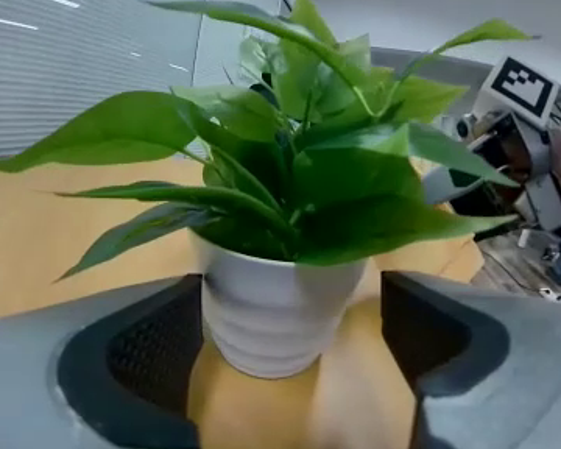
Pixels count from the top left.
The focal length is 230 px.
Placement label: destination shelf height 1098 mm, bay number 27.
- What's the z-distance of the white ribbed flower pot at 273,306 from the camera? I need it in millimeters. Digits only.
= 106
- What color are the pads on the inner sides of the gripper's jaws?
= The pads are black.
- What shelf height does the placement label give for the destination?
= The label gives a shelf height of 1098 mm.
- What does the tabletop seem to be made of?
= The tabletop seems to be made of wood or a wood-look material.
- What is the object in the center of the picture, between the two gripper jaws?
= It is a leafy potted plant.
